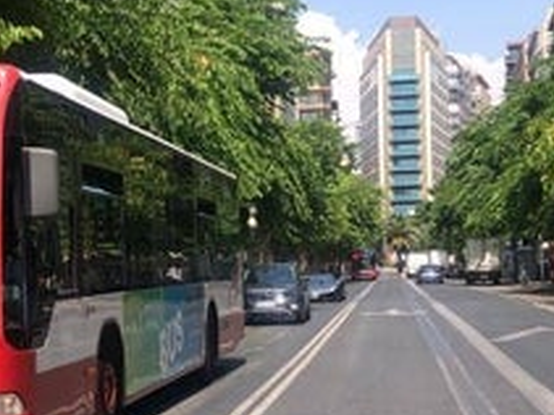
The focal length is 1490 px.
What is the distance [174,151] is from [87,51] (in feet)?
21.1

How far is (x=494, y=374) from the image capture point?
20.8m

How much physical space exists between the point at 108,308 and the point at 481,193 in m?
67.2

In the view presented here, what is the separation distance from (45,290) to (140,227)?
405cm

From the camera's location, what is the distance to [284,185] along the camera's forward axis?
41.9 meters

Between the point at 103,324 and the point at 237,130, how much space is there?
25061 mm

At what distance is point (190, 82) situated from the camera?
30126 mm

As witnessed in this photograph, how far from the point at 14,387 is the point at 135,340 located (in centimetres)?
442

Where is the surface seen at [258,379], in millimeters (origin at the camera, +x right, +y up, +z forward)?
(-259, -2299, 20088)

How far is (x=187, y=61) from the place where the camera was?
103 ft

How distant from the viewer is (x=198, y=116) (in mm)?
31011

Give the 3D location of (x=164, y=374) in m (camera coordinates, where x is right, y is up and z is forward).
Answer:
(-1.22, -1.80, 16.07)

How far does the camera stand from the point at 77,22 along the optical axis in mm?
19583

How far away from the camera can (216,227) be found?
806 inches

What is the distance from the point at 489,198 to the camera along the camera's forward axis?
73.7 m

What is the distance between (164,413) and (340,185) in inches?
2084

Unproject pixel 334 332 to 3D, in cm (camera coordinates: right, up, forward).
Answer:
(126, -277, 3365)

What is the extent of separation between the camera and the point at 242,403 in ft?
54.9
